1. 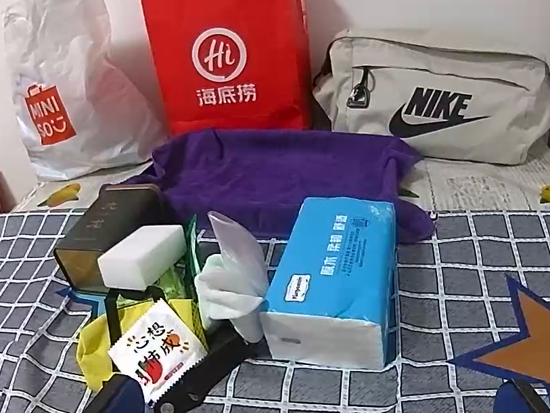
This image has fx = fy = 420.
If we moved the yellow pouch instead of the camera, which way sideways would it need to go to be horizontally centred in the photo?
Right.

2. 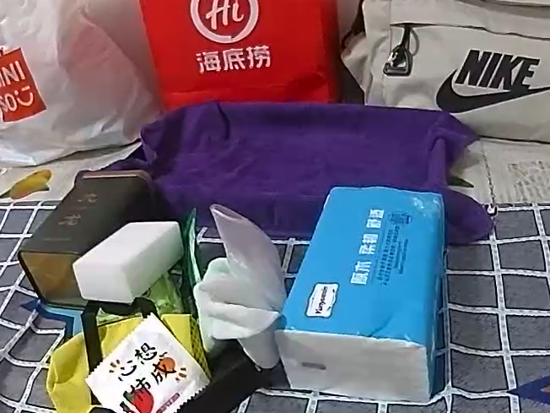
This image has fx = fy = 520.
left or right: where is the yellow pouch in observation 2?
Left.

